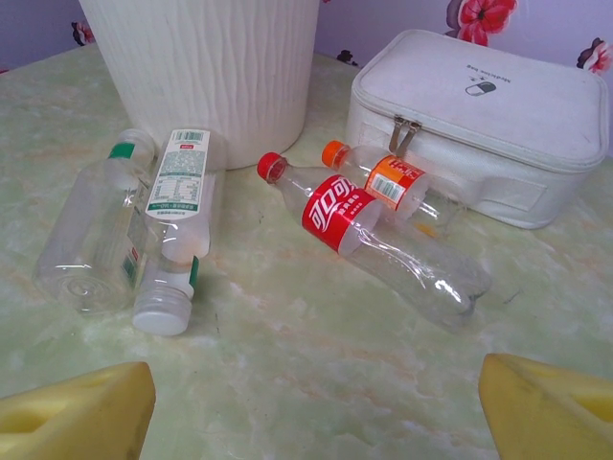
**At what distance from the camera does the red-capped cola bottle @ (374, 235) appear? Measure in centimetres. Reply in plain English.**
The distance between the camera and the red-capped cola bottle @ (374, 235) comes out to 31.6 centimeters.

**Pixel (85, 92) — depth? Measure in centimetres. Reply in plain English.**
The camera is separated from pixel (85, 92) by 53.0 centimeters.

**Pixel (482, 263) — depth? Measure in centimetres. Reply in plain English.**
Pixel (482, 263) appears at a camera distance of 36.3 centimeters.

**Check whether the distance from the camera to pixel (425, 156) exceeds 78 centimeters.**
no

